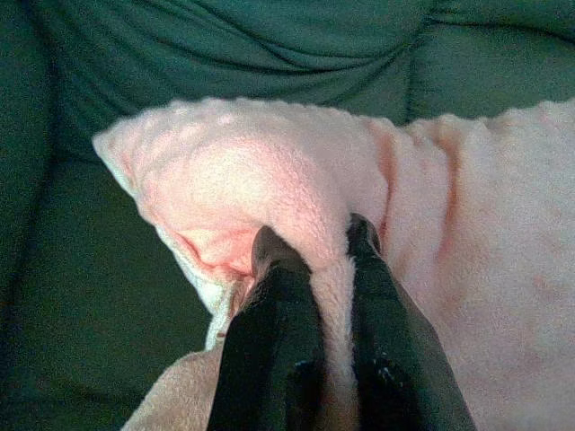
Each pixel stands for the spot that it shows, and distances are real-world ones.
Straight-line distance, pixel 278,214 to pixel 231,271: 0.056 m.
The z-distance from the camera to pixel 278,214 is 0.075 m.
Of pixel 21,227 and pixel 263,203, the one sitting further away is pixel 21,227.
In camera coordinates, pixel 163,167 has a depth of 0.116 m.
